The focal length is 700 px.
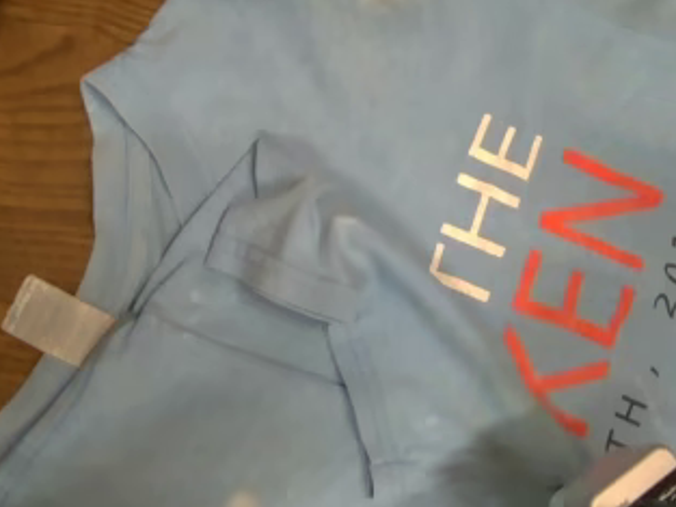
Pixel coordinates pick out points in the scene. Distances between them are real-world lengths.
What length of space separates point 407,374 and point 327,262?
6.7cm

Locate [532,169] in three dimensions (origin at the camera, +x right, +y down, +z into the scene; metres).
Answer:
(0.093, -0.040, 0.346)

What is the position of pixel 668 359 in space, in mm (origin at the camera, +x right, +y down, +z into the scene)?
(162, 52, 353)

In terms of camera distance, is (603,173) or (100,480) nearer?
(100,480)

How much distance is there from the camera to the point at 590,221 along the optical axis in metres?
0.350

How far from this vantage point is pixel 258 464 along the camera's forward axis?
309 mm

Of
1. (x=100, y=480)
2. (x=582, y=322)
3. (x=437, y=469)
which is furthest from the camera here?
(x=582, y=322)

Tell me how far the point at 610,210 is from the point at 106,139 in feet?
0.790

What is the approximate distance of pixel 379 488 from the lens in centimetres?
31.9

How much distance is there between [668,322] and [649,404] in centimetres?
4.1

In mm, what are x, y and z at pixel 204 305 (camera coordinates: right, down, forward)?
(-59, 23, 306)

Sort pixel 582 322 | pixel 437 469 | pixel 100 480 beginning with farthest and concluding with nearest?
pixel 582 322
pixel 437 469
pixel 100 480

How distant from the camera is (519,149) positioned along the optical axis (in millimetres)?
345

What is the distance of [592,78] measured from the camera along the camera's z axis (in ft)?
1.164

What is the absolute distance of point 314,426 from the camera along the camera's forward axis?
0.315 m

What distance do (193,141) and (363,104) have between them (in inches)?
3.19

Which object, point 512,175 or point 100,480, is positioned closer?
point 100,480

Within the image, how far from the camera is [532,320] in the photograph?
1.118 feet

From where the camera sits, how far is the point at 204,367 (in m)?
0.306

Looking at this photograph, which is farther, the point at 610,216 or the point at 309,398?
the point at 610,216

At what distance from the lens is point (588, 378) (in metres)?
0.344

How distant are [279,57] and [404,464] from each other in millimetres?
196
